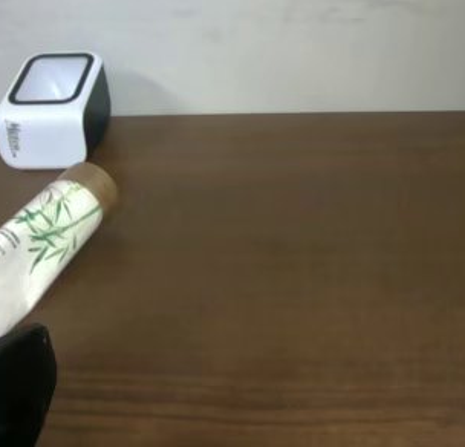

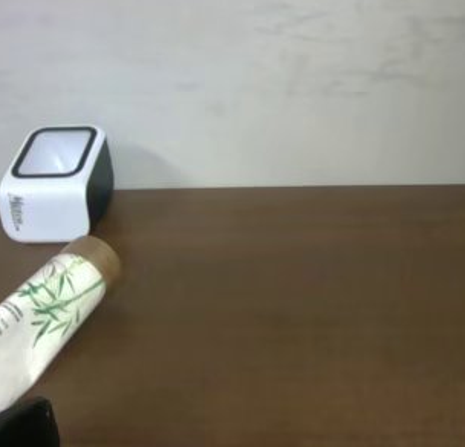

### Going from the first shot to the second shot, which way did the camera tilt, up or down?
up

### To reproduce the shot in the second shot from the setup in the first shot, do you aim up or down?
up

